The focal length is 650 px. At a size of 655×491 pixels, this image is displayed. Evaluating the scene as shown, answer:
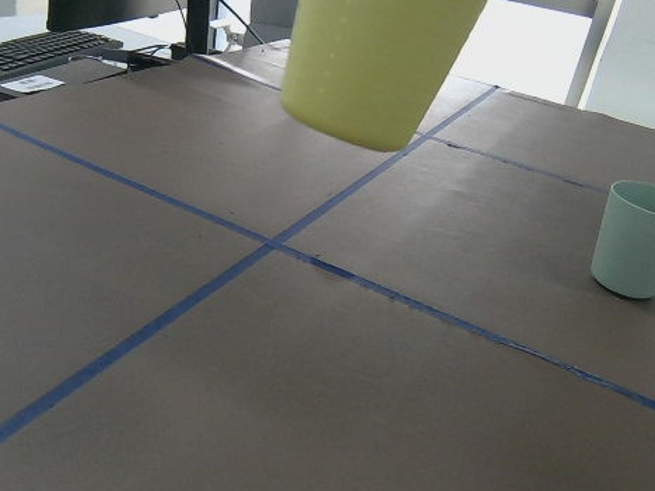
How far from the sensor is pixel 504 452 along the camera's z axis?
15.35 inches

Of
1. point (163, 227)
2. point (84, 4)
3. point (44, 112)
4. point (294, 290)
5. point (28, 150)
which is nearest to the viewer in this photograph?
point (294, 290)

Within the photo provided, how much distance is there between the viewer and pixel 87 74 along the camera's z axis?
95.6cm

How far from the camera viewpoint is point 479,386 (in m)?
0.438

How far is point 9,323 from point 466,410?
295 mm

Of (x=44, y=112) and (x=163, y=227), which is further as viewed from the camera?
(x=44, y=112)

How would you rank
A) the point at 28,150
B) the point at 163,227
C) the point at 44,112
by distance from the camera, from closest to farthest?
the point at 163,227, the point at 28,150, the point at 44,112

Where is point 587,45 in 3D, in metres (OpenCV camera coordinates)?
(0.864, -0.668, 2.198)

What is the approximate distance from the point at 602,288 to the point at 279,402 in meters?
0.339

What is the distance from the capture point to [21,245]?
0.483m

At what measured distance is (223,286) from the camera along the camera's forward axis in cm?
48.6

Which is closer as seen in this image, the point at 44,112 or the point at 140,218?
the point at 140,218

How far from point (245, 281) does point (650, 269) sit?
338mm

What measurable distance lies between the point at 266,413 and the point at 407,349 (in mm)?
124

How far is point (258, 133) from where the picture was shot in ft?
2.551

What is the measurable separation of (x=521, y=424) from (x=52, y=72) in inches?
32.94

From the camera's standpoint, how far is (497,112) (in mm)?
1032

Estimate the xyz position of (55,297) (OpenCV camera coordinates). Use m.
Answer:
(-0.187, 0.036, 0.438)

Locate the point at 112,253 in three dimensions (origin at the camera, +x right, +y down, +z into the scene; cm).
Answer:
(-16.7, 0.7, 49.6)

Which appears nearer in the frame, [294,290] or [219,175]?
[294,290]

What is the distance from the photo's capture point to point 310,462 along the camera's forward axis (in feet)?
1.166

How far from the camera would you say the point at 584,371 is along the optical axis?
0.476 m

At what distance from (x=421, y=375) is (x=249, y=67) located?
0.713 meters
